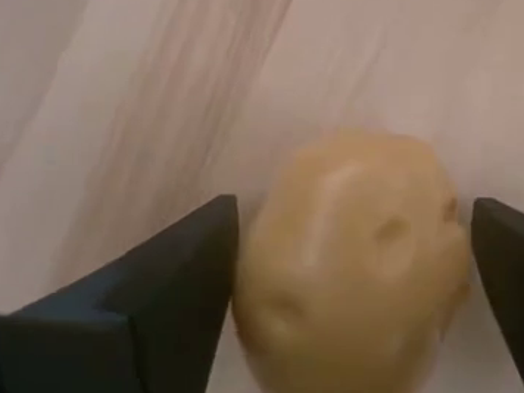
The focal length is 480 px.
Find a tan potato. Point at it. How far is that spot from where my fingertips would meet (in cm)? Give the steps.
Where the fingertips would meet: pixel (360, 226), depth ≈ 10.9 cm
Tan potato: pixel (348, 262), depth ≈ 8.4 cm
Forward = object depth − fingertip depth = 8.4 − 10.9 = -2.5 cm
Right of the fingertips ≈ -0.5 cm
Down from the fingertips ≈ 0.2 cm
Distance = √(forward² + right² + down²) = √((-2.5)² + (-0.5)² + 0.2²) = 2.6 cm
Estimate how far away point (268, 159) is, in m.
0.116
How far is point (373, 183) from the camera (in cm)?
8.7
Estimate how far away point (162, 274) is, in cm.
6.7
